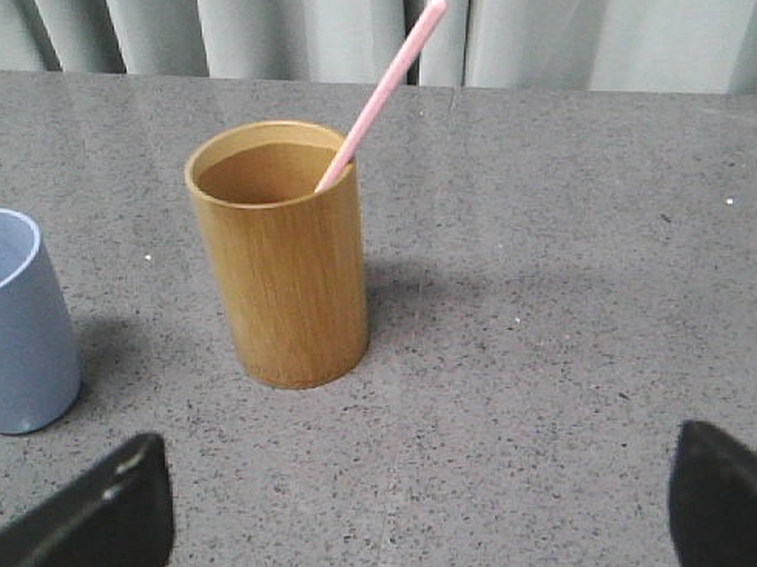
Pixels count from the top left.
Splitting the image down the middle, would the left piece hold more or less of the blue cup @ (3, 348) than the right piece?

more

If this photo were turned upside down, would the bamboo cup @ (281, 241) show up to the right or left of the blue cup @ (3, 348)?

left

